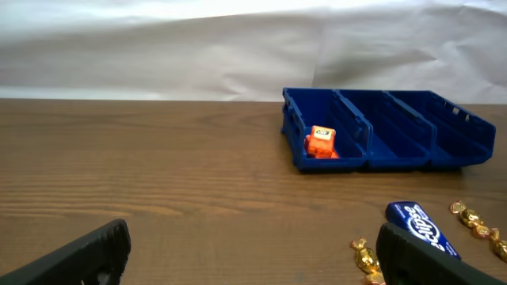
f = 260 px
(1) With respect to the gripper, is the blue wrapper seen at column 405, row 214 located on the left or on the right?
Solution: Looks like right.
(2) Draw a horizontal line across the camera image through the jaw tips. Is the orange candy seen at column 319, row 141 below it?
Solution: No.
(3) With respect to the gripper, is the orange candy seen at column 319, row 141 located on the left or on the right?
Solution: Looks like right.
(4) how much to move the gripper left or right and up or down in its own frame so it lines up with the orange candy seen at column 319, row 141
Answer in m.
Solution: Go 0.091 meters right and 0.098 meters down.
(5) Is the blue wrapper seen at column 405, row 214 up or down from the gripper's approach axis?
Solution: Go down.
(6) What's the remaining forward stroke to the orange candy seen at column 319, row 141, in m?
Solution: Looks like 0.287 meters.
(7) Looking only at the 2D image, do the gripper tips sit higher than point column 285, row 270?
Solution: Yes.
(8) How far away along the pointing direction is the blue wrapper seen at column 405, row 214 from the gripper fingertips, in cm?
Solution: It's 17.2 centimeters.
